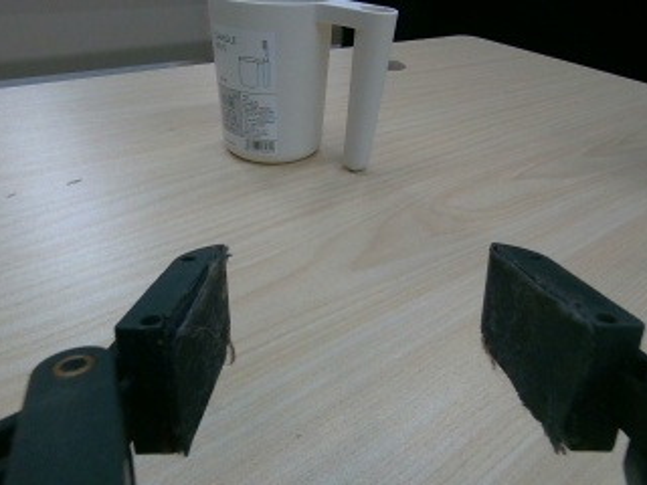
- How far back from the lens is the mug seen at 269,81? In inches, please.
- Approx. 9.9 inches.
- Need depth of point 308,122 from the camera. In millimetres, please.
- Approx. 277 millimetres.
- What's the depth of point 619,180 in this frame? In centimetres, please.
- Approx. 30.9 centimetres.
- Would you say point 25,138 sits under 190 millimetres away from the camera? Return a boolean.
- False
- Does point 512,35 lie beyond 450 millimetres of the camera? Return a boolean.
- True
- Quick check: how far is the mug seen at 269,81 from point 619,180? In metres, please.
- Approx. 0.253 metres.
